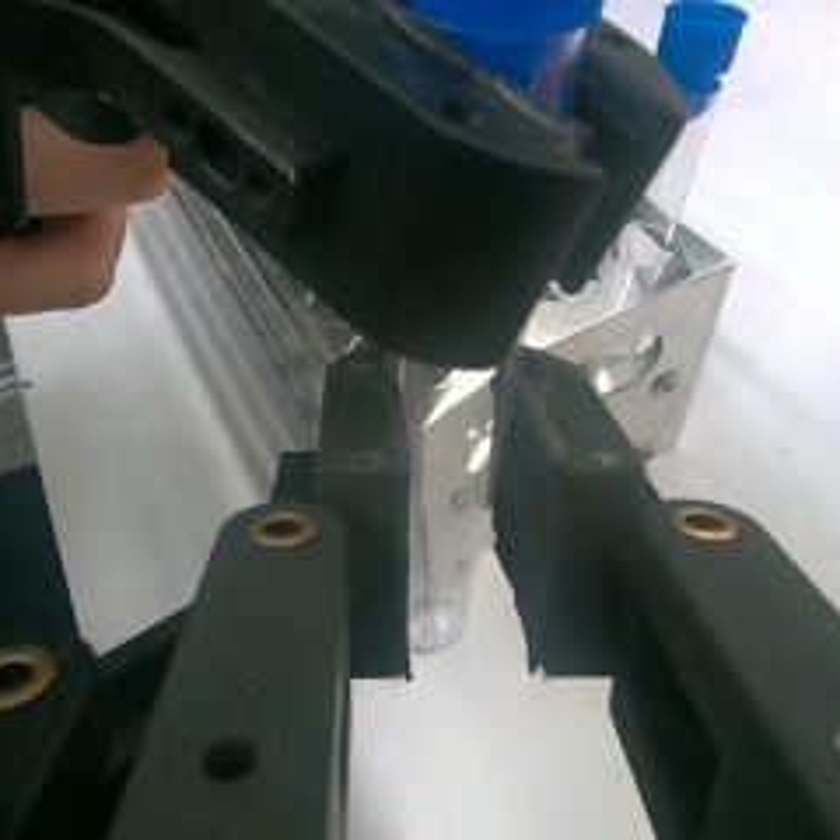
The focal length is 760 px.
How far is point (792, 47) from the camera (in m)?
0.392
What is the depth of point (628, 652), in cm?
7.7
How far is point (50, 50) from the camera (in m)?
0.071
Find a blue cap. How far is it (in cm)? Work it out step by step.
Location: (694, 71)
Endpoints: (659, 39), (734, 56)
Size in pixels = √((734 - 659)² + (56 - 39)²) = 77 px
Actual size ≈ 1.6 cm
Distance from the camera = focal length × actual size / size in pixels = 760 × 1.6 / 77 = 15.8 cm
